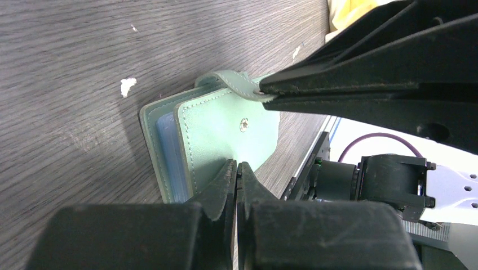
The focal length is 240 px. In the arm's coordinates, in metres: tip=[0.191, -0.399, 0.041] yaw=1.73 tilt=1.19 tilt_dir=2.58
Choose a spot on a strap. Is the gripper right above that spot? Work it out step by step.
Strap: pixel (236, 81)
Going straight down, the gripper lands at: (200, 161)
Error right in the picture: about -0.005 m (measured in the arm's xy plane; from this camera angle, the point appears right of the landing spot)
Error up in the picture: about 0.050 m
Picture right, in the arm's axes = (cos(yaw), sin(yaw)) = (cos(1.73), sin(1.73)) = (-0.159, 0.987)
Picture up, in the arm's axes = (-sin(yaw), cos(yaw)) = (-0.987, -0.159)
Move = error right * picture right + error up * picture up = -0.005 * (-0.159, 0.987) + 0.050 * (-0.987, -0.159) = (-0.049, -0.013) m
New position = tip + move = (0.191, -0.399) + (-0.049, -0.013) = (0.142, -0.412) m
Length of the move = sqrt((-0.049)^2 + (-0.013)^2) = 0.051 m
Lined up (within 0.02 m)? 0.051 >= 0.02, so no
